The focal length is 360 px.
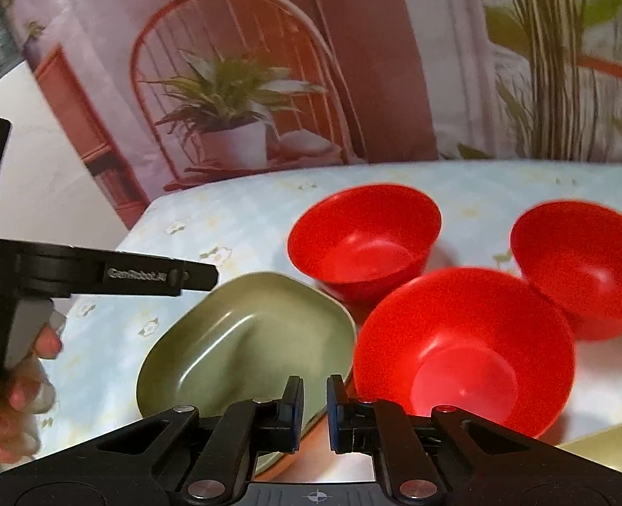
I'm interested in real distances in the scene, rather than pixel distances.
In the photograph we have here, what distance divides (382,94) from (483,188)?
211 mm

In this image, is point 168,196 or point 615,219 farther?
point 168,196

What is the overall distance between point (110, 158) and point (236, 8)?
1.685 feet

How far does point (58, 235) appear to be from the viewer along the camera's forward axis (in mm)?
920

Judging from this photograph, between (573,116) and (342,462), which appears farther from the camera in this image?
(573,116)

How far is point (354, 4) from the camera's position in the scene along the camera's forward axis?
0.382 metres

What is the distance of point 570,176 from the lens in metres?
0.319

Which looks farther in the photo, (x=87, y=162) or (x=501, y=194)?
(x=87, y=162)

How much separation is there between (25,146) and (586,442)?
1.241m

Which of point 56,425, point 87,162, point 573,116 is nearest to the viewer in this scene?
point 56,425

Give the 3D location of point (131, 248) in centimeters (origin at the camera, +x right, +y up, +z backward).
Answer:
(-27.2, 1.3, -50.6)

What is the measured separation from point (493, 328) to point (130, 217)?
940 mm

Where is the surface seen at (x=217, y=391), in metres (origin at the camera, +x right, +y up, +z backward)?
(-0.069, -0.099, -0.245)

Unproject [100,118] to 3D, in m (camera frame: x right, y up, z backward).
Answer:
(-0.469, 0.318, -0.677)

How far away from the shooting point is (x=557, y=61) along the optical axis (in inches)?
12.56

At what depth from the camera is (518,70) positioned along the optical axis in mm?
356

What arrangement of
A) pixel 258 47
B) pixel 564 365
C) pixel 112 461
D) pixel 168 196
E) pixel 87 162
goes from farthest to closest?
1. pixel 87 162
2. pixel 168 196
3. pixel 258 47
4. pixel 564 365
5. pixel 112 461

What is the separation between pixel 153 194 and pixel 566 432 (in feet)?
2.857

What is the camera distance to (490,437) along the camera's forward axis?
2.68 inches

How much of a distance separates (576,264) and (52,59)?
977 mm

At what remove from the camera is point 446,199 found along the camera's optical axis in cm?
34.9

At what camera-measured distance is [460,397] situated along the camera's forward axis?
190 millimetres

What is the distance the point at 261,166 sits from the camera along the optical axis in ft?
2.040
